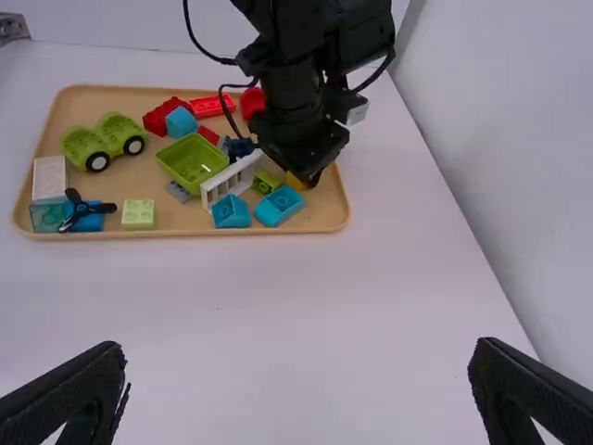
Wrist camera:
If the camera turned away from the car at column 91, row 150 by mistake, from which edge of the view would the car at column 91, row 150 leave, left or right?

left

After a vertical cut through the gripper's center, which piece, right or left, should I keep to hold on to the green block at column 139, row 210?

left

